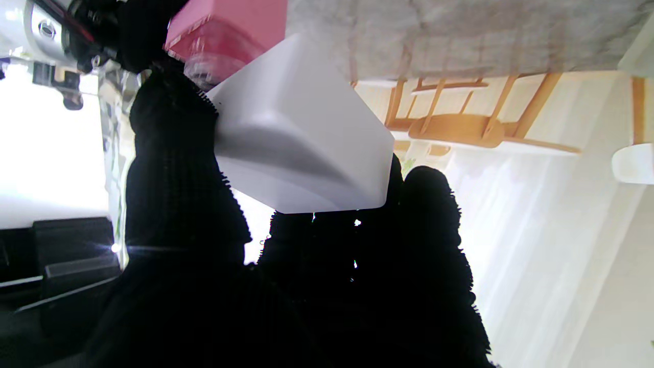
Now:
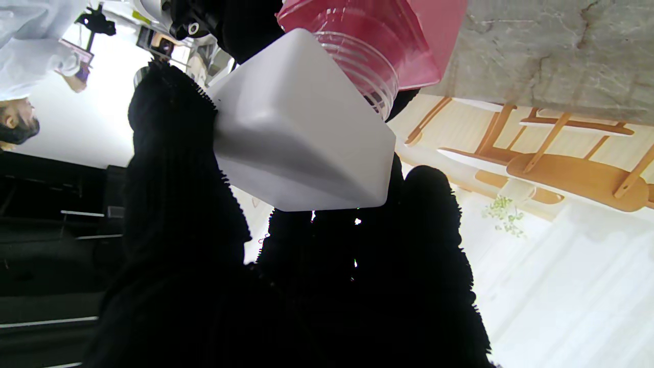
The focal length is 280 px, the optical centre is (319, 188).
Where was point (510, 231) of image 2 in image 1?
hidden
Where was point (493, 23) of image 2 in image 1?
[356, 18]
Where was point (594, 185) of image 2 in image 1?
[469, 133]
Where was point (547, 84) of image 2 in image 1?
[418, 58]
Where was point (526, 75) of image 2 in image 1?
[399, 55]
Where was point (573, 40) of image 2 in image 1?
[415, 23]
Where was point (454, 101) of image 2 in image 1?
[360, 84]
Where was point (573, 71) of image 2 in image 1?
[428, 46]
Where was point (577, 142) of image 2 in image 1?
[453, 101]
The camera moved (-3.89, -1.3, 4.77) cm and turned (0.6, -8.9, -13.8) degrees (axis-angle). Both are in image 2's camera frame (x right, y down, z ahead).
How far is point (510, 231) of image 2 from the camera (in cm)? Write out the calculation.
In image 1: hidden, so can't triangulate
Depth ≈ 41.7 cm
